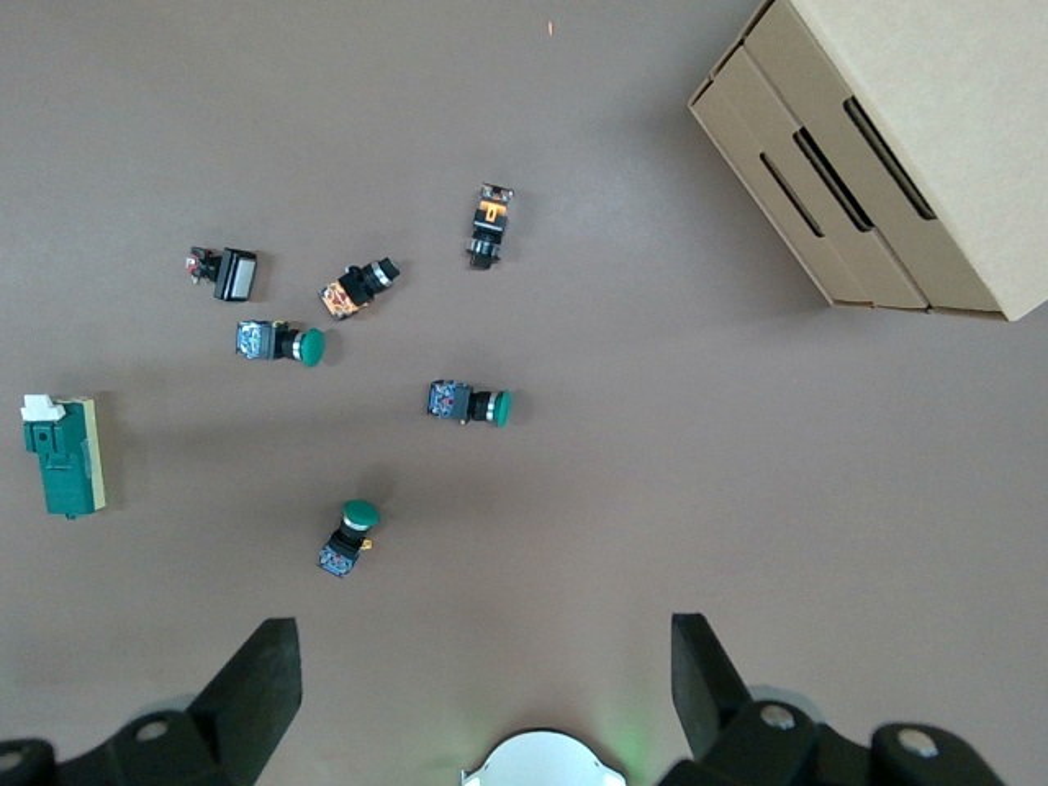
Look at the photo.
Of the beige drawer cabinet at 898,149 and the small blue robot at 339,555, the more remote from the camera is the small blue robot.
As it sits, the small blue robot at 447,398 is 28 mm tall.
